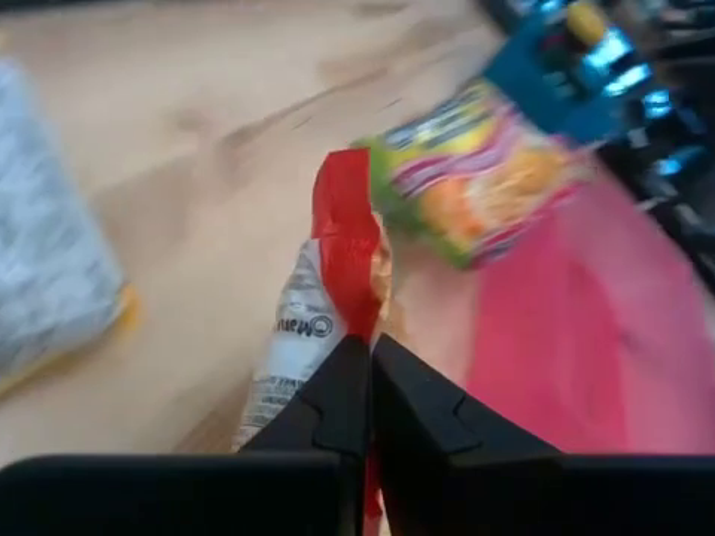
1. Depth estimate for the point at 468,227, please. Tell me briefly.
29.3 cm or so.
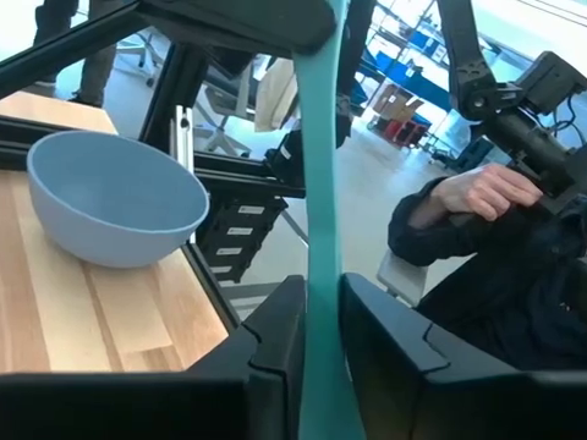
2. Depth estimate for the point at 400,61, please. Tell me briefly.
540.3 cm or so.
